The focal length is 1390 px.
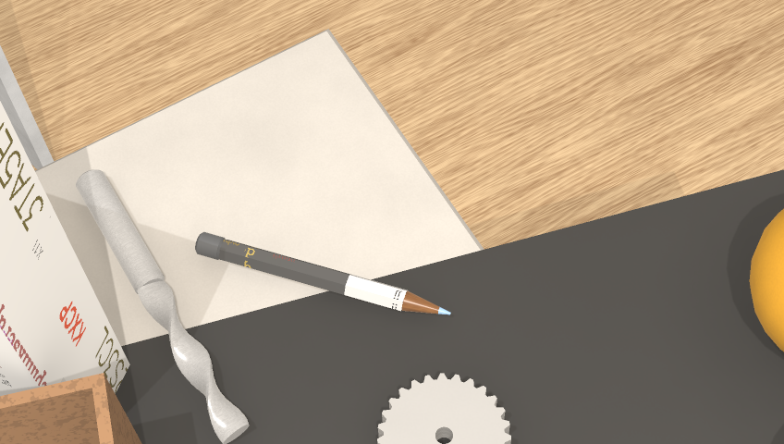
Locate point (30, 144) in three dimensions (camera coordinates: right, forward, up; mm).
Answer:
(-388, 1489, 83)

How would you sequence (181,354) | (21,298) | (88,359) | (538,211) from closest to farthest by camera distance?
1. (21,298)
2. (88,359)
3. (181,354)
4. (538,211)

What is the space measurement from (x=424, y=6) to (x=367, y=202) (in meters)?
1.14

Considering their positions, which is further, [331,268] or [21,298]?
[331,268]

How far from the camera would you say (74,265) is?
1.436 ft

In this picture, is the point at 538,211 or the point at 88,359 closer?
the point at 88,359

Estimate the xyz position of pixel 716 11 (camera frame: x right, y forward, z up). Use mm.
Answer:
(384, 1642, 249)

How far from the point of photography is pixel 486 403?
49.1 cm

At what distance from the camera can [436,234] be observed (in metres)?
0.54

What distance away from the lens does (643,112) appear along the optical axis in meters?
1.58

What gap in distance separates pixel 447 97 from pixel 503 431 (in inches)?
44.47

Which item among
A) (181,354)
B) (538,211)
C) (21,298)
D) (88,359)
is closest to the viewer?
(21,298)

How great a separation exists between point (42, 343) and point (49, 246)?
0.04m

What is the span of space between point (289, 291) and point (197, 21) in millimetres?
1178

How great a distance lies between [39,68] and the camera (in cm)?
163.1

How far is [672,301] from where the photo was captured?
1.706ft

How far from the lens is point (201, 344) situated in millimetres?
511

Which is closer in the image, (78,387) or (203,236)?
(78,387)

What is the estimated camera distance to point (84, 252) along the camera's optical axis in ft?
1.76

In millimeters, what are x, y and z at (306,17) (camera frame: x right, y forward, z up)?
(-102, 1656, 245)

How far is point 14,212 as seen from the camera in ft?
1.27

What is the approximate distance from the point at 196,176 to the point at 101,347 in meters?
0.10

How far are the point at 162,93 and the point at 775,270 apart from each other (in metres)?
1.21
